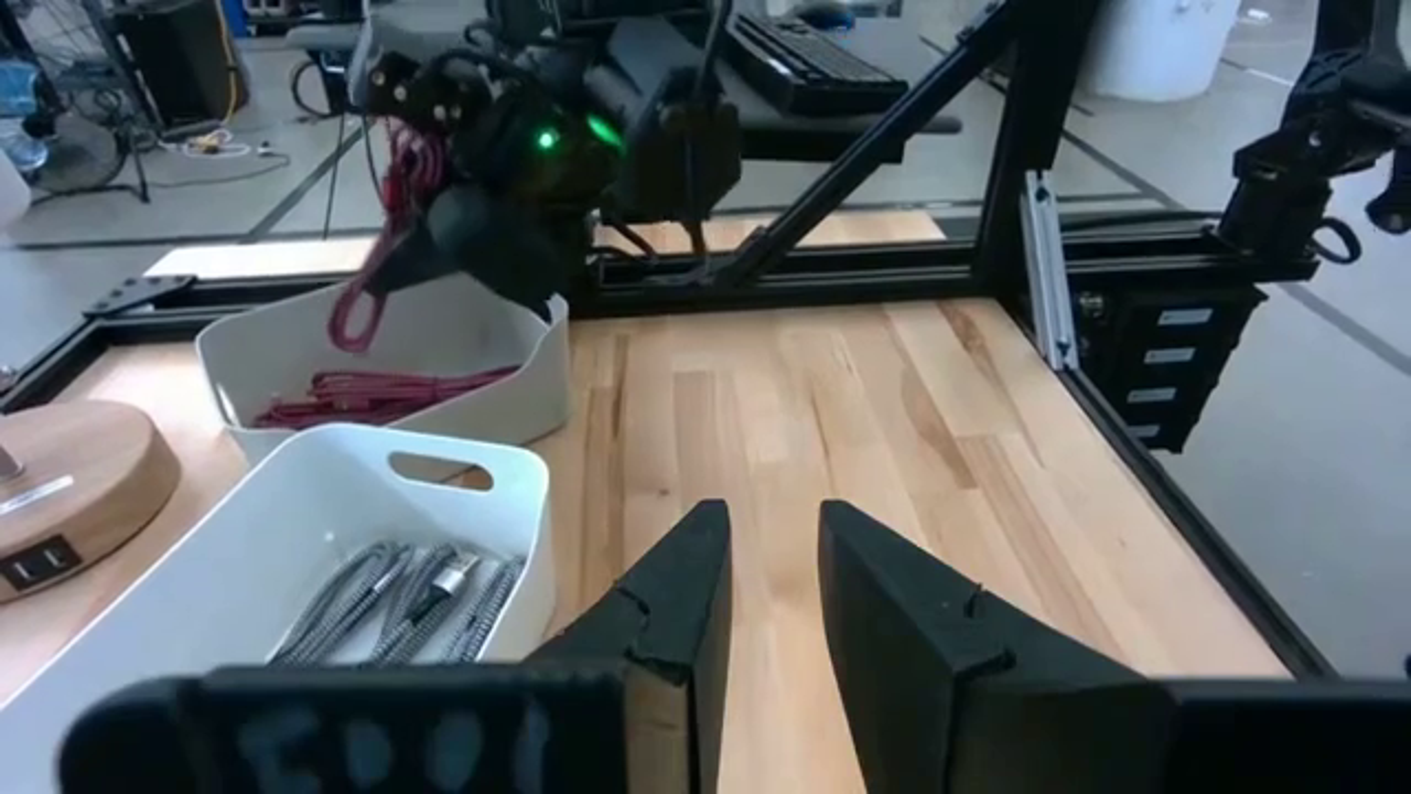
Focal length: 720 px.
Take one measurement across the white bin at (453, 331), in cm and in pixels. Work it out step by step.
True size: about 20.8 cm
Edge pixels: (208, 379), (566, 355)
Size in pixels = sqrt((566 - 208)^2 + (379 - 355)^2) = 359 px
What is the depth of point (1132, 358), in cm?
63.3
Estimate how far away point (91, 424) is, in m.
0.43
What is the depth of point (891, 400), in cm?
49.2
